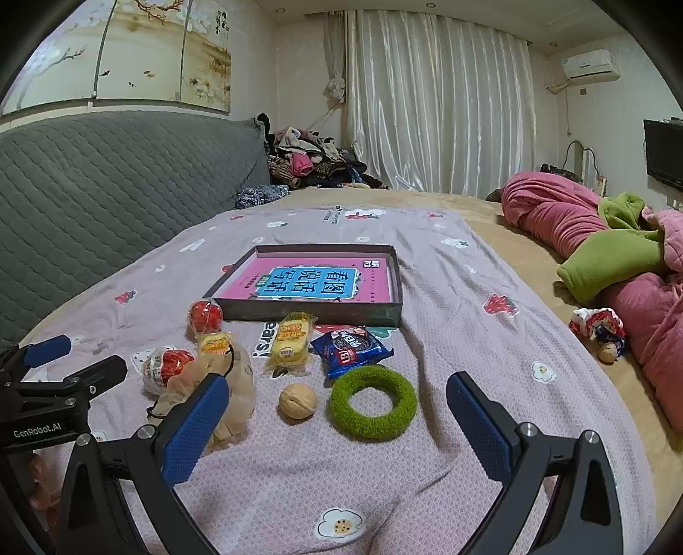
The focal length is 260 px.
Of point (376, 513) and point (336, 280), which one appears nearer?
point (376, 513)

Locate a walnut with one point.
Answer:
[298,402]

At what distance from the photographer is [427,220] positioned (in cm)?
78.6

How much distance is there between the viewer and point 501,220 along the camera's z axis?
907 mm

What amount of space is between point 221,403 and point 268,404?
140 millimetres

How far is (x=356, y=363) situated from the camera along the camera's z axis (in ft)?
0.836

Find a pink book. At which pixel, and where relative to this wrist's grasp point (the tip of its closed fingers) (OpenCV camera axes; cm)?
(313,280), offset (-4.6, -6.9, 33.7)

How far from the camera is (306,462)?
0.562 feet

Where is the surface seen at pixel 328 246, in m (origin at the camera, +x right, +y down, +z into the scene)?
(-0.022, -0.110, 0.545)

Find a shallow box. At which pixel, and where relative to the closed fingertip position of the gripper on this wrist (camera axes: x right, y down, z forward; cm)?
[313, 309], offset (-3.5, -2.2, 22.3)

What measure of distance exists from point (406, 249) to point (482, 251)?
197 mm

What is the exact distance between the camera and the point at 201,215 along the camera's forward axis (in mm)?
1014

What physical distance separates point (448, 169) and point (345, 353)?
2.711 meters

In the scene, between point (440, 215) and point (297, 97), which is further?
point (297, 97)

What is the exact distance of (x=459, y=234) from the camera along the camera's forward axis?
2.197 ft

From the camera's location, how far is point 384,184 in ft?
7.128

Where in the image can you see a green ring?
(373, 402)

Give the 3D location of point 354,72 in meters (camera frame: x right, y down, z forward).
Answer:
(0.158, -2.277, 1.912)

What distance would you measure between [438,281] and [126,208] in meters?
0.927

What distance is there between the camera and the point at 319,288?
44.1cm

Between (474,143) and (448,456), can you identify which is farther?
(474,143)
